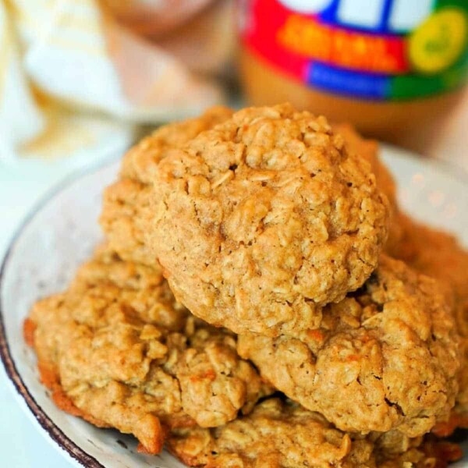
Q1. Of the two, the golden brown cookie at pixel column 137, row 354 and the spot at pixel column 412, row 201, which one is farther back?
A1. the spot at pixel column 412, row 201

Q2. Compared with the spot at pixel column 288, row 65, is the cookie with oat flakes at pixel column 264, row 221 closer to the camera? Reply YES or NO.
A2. YES

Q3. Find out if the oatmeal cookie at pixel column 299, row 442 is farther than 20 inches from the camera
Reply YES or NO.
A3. NO

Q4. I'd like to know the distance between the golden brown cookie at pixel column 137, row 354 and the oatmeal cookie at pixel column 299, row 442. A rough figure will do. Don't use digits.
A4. two inches

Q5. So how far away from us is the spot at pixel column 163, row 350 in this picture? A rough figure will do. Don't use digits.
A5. ten inches

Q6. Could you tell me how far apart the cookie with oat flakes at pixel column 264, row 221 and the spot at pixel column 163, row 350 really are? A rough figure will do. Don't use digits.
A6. two inches

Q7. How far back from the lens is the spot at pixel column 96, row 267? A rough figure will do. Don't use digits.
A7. eleven inches

